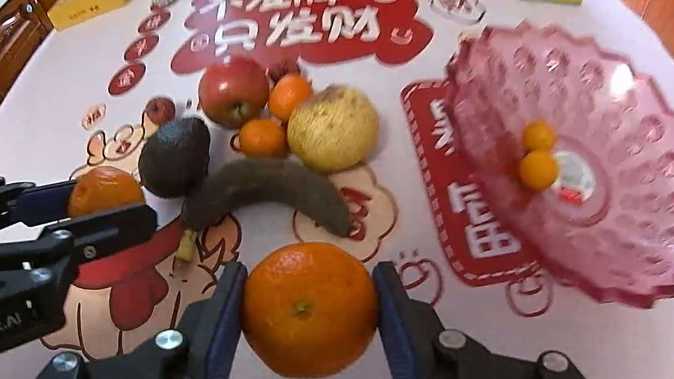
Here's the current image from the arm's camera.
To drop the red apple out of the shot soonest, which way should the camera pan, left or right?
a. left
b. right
b
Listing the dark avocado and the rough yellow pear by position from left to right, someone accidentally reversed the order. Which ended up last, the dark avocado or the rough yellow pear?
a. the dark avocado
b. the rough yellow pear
a
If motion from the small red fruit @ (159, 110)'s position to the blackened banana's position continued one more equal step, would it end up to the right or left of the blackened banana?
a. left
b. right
b
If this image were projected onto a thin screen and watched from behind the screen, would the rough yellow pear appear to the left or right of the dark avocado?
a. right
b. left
b
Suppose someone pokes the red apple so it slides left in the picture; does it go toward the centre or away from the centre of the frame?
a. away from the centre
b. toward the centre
a
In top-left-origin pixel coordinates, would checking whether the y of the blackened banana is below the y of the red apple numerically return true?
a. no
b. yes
a
